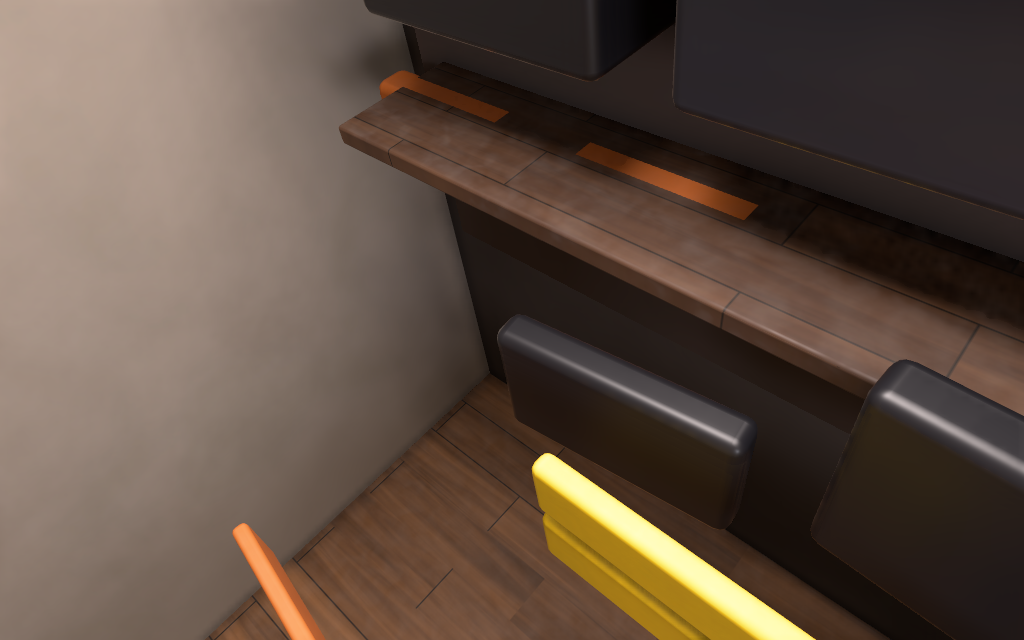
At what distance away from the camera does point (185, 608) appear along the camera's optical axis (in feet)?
4.88

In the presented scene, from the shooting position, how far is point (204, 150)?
1.07 m

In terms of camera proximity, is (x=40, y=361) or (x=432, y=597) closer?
(x=40, y=361)

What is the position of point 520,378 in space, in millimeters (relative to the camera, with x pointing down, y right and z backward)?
(69, 10, -800)

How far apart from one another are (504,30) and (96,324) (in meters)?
0.80

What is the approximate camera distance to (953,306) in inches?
24.11

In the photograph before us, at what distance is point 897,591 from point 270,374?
3.716 ft

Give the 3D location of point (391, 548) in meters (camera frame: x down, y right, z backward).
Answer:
(0.562, -0.296, -1.672)

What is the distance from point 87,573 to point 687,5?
1373mm

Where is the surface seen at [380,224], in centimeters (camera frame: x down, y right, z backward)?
(-19.9, -27.4, -141.7)

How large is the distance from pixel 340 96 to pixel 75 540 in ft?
3.01

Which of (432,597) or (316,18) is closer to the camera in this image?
(316,18)

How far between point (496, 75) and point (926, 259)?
24.22 inches

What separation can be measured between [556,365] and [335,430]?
1.00m

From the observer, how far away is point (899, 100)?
46.4cm

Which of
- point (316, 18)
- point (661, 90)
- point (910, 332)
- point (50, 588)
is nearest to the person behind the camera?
point (910, 332)

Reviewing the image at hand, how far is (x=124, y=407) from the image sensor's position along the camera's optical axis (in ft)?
3.81

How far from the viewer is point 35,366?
102.2 centimetres

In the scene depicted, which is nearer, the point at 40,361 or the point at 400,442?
the point at 40,361

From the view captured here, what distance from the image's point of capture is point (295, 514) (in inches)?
64.00

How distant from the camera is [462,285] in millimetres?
1717

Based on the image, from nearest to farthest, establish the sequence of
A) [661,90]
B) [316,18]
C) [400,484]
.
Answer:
[661,90] → [316,18] → [400,484]

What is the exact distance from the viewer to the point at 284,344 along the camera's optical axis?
4.483 feet
